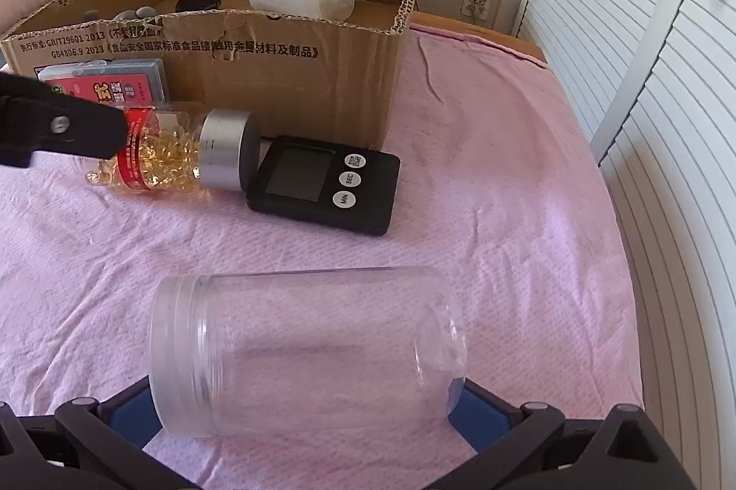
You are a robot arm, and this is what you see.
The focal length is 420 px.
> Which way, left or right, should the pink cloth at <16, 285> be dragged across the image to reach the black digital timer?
right
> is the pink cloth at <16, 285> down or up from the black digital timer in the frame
down
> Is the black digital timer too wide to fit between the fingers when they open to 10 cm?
no
